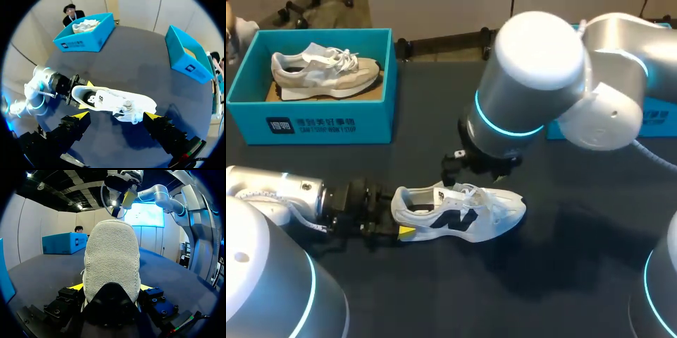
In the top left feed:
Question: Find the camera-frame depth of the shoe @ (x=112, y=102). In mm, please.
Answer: ~203 mm.

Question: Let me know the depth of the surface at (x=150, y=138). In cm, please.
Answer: ~23.1 cm.

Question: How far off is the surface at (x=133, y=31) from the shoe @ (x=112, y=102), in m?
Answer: ~0.512 m.

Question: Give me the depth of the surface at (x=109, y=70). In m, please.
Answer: ~0.335 m.

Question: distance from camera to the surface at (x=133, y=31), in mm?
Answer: ~421 mm.

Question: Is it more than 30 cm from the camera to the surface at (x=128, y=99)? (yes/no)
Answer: No.

